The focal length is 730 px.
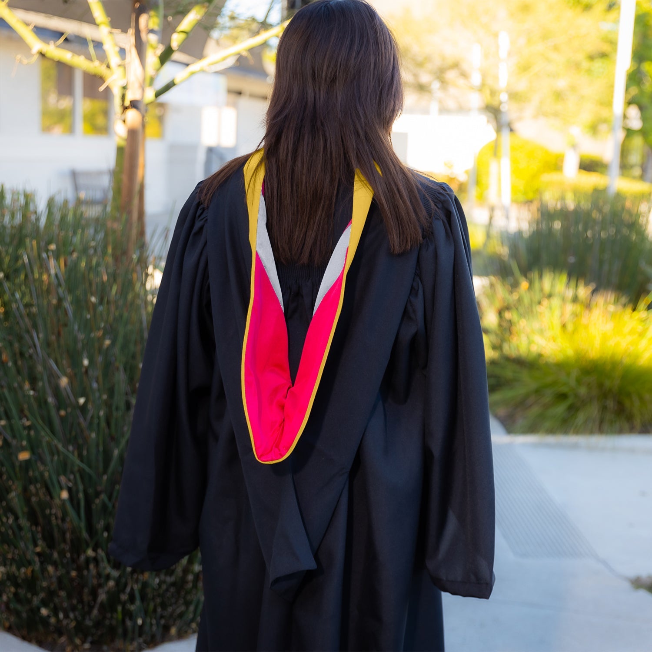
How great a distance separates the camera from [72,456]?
2043mm

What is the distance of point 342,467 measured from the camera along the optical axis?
1475 mm

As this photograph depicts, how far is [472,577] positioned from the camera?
149 cm

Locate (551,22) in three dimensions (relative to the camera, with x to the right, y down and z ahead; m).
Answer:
(5.21, -7.02, 16.97)

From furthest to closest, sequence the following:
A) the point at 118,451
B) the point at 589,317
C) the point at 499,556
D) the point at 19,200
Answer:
the point at 589,317
the point at 499,556
the point at 19,200
the point at 118,451

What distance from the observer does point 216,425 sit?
1653 millimetres

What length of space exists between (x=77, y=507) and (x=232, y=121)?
1560 centimetres

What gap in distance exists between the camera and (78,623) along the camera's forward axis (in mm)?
2205

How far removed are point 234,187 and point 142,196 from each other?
1.42 metres

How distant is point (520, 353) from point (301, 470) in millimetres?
3742

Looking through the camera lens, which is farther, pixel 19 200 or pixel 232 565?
pixel 19 200

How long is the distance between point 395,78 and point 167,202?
12.2 meters

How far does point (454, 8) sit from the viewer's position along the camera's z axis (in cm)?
1769

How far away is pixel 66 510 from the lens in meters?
2.11

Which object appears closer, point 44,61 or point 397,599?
point 397,599

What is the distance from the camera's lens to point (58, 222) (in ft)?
7.91

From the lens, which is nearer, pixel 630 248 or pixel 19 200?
pixel 19 200

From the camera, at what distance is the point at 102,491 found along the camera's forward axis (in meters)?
2.10

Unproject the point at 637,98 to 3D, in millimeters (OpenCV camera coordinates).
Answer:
(7657, -5613, 18078)

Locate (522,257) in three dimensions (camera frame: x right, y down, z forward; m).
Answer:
(1.46, -0.51, 5.47)

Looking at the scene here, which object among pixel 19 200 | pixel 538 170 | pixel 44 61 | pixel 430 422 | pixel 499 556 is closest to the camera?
pixel 430 422

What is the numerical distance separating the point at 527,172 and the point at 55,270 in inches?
956

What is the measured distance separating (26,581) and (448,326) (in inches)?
60.6
